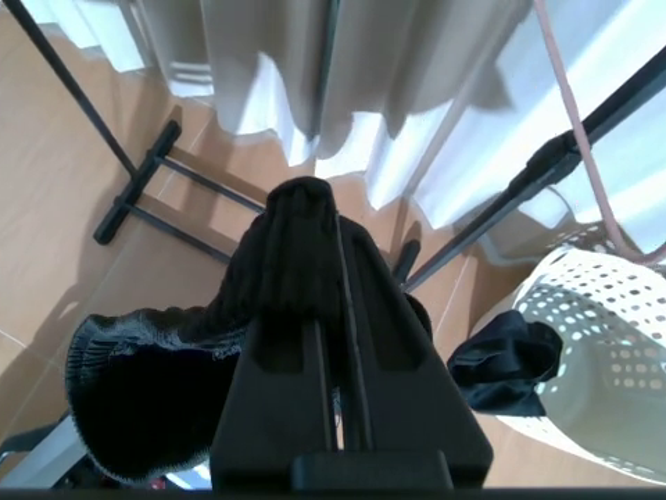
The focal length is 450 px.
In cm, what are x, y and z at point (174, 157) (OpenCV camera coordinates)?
(-45.6, -26.6, 125.4)

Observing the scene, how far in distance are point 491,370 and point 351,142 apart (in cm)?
57.6

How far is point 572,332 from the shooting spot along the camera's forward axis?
1195mm

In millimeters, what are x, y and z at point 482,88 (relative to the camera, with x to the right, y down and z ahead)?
(252, -276, 794)

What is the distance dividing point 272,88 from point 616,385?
3.489ft

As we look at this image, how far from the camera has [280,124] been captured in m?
1.17

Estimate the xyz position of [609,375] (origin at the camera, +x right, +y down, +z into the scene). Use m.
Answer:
(0.648, 0.296, 1.125)

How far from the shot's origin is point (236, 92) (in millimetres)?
1083

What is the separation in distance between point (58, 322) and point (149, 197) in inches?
15.93

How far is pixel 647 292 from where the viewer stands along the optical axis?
0.96 metres

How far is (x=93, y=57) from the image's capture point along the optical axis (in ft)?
4.35

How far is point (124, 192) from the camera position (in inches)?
46.24

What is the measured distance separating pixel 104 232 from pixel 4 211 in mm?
311

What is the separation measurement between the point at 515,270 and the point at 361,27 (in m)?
0.80

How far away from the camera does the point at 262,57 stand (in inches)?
38.07

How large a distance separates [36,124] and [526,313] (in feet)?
4.81

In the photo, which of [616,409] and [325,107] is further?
[616,409]

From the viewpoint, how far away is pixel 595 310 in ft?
3.66

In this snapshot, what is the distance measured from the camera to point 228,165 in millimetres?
1262

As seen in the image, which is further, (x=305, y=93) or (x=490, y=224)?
(x=305, y=93)

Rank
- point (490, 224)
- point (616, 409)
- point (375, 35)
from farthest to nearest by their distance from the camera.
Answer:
point (616, 409) > point (375, 35) > point (490, 224)

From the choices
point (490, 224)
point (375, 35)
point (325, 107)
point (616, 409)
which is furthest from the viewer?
point (616, 409)
